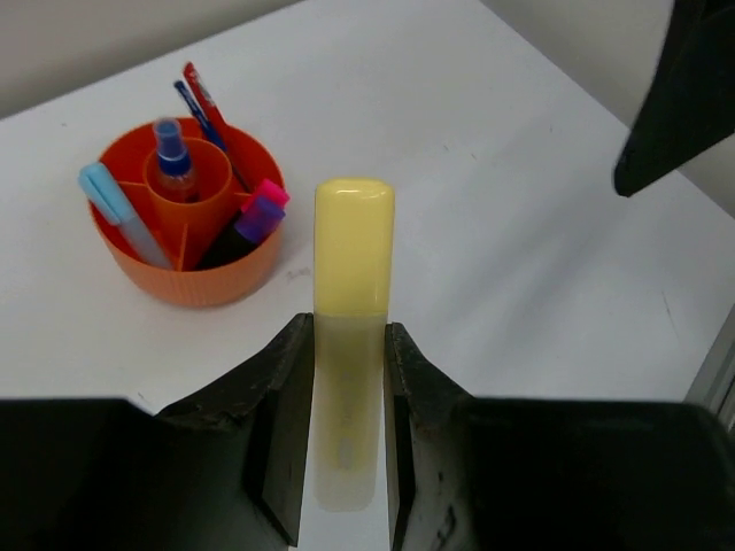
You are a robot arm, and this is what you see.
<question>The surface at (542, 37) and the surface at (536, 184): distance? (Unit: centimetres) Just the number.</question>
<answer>32.8</answer>
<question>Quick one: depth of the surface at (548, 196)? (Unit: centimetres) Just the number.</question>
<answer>58.0</answer>
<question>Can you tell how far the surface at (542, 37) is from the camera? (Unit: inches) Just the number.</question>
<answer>29.2</answer>
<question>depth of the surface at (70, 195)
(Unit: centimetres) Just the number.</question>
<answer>42.8</answer>
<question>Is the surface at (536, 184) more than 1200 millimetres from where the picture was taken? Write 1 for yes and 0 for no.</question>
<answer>0</answer>
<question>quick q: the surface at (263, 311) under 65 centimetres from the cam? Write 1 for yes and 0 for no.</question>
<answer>1</answer>
